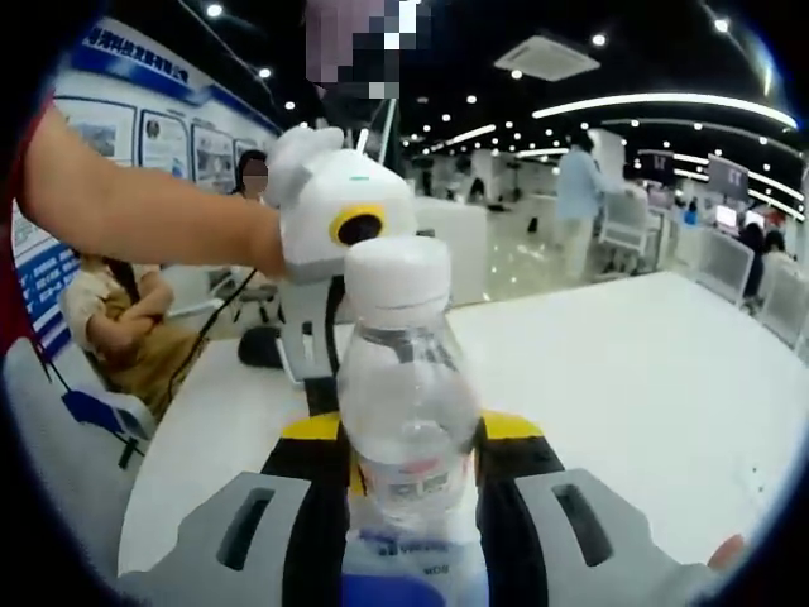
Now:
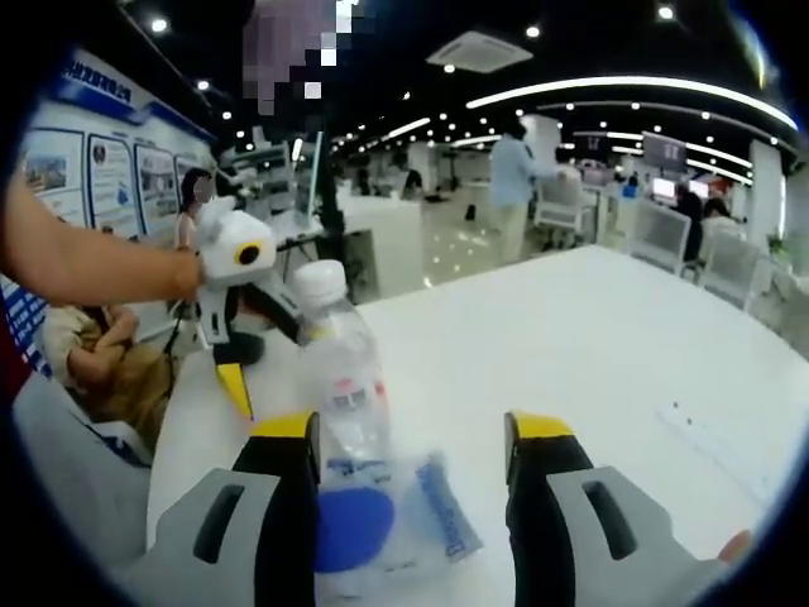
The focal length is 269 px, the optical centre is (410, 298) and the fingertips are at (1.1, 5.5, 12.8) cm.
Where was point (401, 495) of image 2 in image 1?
[454, 596]
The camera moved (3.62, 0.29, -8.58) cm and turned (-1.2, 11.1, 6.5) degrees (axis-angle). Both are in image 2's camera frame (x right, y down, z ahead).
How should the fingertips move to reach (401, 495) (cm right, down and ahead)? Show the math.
In image 1: (454, 596)
Lens distortion: too large to triangulate
Depth ≈ 16.8 cm
Right of the camera ≈ -0.7 cm
Down from the camera ≈ 15.3 cm
Offset = (right, down, depth) − fingertips = (-0.7, 15.3, 16.8) − (1.1, 5.5, 12.8) = (-1.8, 9.8, 4.0) cm
If I closed now, would that point be between the fingertips? no
